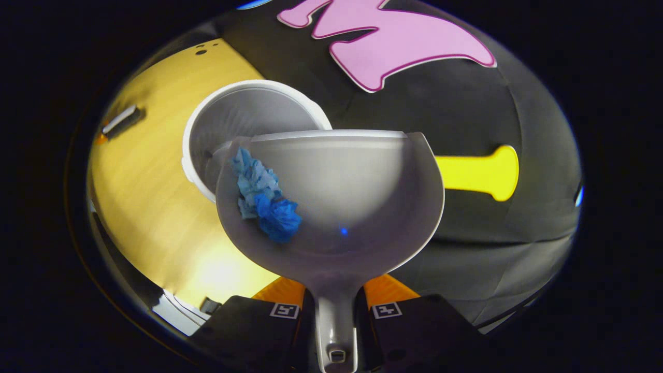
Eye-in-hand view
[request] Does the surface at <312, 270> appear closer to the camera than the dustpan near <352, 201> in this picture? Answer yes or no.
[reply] yes
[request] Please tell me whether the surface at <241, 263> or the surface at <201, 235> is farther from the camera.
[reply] the surface at <241, 263>
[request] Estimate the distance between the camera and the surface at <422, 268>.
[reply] about 444 mm
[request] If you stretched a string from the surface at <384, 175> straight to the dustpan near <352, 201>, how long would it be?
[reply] about 47 mm
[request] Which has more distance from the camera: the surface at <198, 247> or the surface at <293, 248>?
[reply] the surface at <198, 247>
